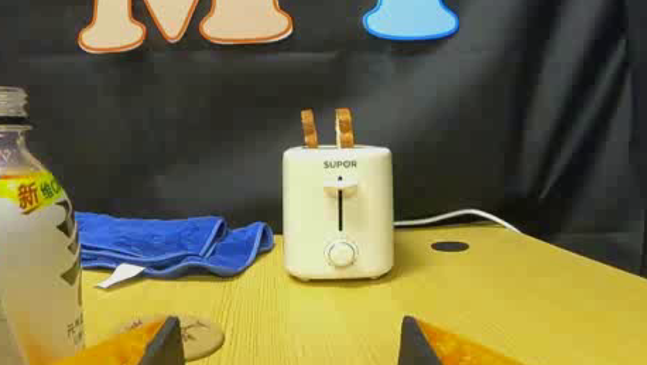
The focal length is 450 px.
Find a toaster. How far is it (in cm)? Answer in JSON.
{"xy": [339, 211], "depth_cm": 52.2}
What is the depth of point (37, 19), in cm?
76.2
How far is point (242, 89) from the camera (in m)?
0.78
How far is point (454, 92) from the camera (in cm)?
78.9
